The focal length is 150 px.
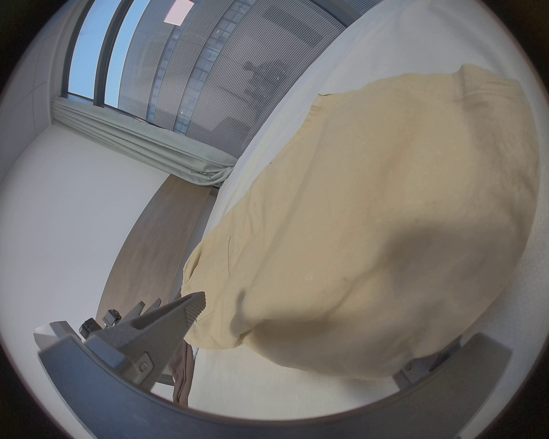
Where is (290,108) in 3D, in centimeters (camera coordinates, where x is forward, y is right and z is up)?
(34.3, 4.4, 30.0)

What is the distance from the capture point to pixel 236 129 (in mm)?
1003

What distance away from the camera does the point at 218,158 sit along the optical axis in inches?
42.21

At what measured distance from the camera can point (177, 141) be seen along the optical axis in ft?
3.012

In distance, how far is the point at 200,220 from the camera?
3.392ft

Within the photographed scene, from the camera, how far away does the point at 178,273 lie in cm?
78.3

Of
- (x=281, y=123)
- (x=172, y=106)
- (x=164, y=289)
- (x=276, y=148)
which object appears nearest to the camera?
(x=276, y=148)

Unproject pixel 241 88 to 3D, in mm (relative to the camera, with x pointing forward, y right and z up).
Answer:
(787, -217, 883)

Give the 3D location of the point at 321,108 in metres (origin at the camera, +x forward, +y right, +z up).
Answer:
(0.159, 0.062, 0.144)

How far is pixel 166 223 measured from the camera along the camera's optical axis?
0.889 m

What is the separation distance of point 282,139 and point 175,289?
0.935 meters

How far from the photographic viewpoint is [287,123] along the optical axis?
29.2cm

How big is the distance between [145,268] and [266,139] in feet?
3.097

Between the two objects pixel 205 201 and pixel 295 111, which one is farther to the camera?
pixel 205 201

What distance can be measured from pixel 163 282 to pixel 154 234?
0.316 meters

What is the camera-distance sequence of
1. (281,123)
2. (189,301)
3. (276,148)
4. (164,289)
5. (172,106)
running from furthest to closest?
1. (172,106)
2. (164,289)
3. (281,123)
4. (276,148)
5. (189,301)

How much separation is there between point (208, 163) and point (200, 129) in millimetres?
281

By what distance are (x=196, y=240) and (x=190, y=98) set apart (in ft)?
3.399

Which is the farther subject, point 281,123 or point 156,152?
point 156,152

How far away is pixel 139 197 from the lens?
0.867m

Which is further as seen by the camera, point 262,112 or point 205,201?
point 205,201

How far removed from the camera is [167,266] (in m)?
0.764

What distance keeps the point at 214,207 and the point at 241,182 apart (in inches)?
25.33
